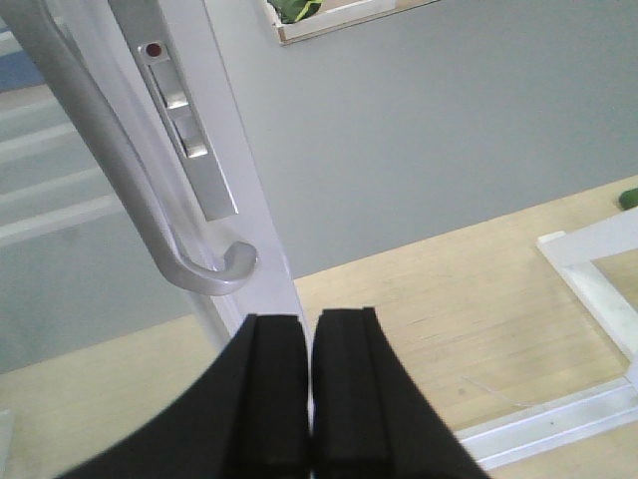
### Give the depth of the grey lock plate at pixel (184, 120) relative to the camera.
0.34 m

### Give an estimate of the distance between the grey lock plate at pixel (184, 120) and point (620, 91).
1.80 m

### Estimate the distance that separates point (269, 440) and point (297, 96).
2.10 m

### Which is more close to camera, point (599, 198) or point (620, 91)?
Point (599, 198)

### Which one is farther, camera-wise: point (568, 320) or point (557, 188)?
Point (557, 188)

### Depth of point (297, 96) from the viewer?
2.11 m

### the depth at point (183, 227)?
0.40 m

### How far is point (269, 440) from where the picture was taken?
0.08 m

